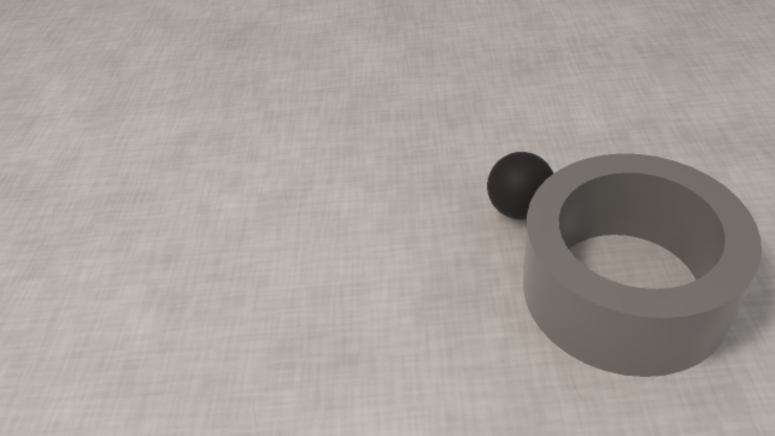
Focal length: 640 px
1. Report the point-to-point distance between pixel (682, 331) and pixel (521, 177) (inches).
4.7 inches
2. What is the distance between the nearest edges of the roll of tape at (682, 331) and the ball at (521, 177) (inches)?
0.2 inches
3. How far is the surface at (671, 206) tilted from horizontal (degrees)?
90°
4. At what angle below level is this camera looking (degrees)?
45°
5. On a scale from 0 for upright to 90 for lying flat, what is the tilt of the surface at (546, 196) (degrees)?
90°
